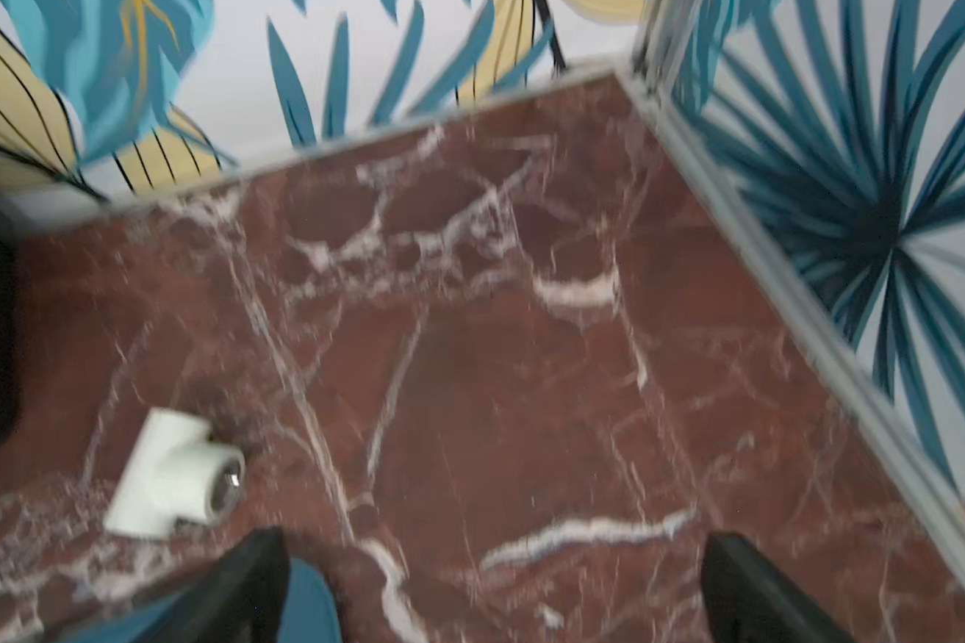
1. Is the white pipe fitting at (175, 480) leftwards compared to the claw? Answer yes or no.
Yes
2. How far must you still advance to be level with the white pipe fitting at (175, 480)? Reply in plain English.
Depth-wise, along the approach, the white pipe fitting at (175, 480) lies in front of the fingers by 13.4 cm.
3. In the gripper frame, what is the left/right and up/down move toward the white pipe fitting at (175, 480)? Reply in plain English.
The sideways and vertical offset from the gripper's axis to the white pipe fitting at (175, 480) is 17.6 cm to the left and 12.8 cm down.
